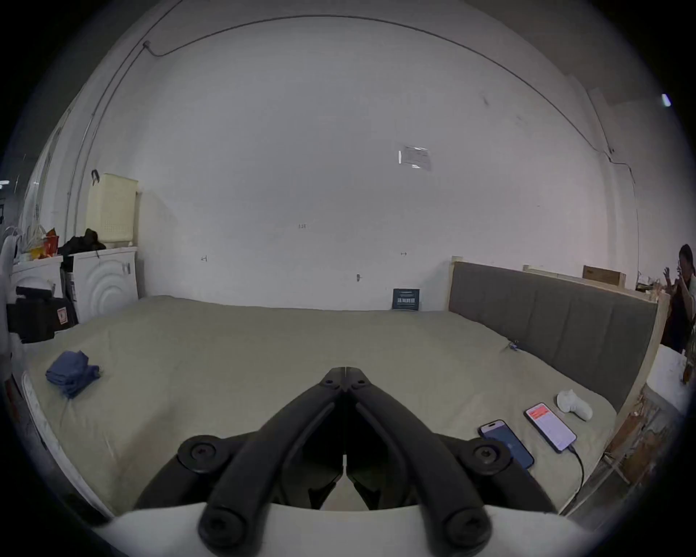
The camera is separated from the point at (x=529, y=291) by 57.9 cm.
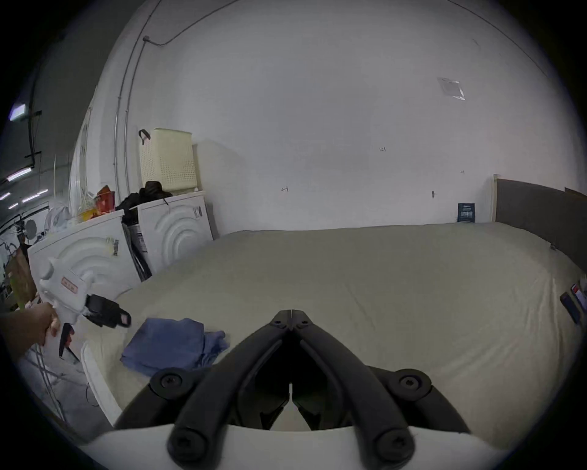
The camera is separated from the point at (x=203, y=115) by 107.8 cm.
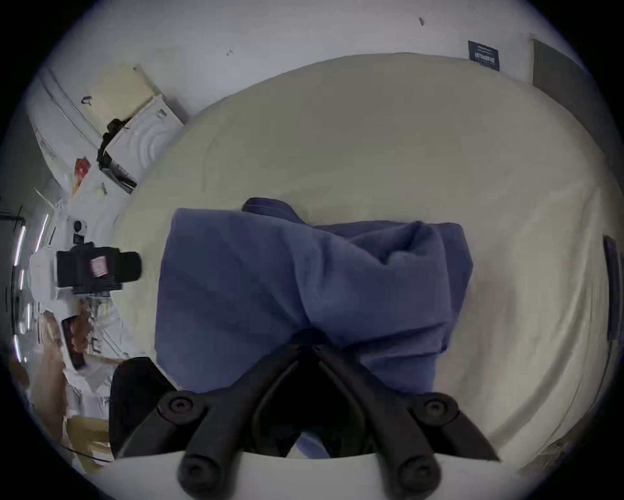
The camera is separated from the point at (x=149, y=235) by 28.5 cm.
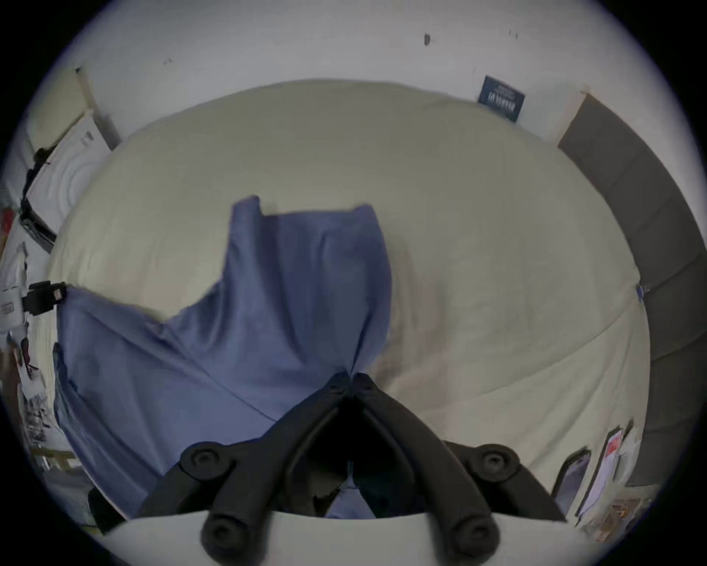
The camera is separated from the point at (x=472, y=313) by 15.9 cm.
